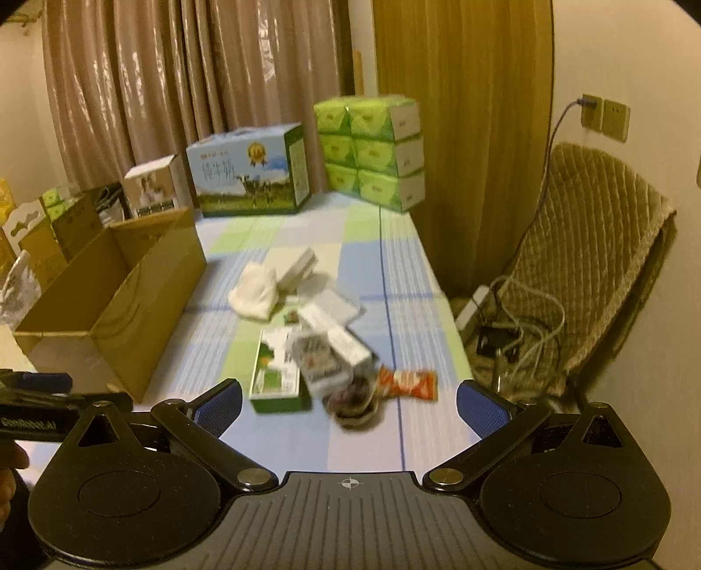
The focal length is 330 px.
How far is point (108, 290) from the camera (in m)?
0.54
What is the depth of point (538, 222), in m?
0.78
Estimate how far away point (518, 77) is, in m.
0.63
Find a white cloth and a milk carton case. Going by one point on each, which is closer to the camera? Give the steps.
White cloth: pixel (254, 295), depth ≈ 48.5 cm
Milk carton case: pixel (244, 171), depth ≈ 69.7 cm
Depths: 48.5 < 69.7
Closer: white cloth
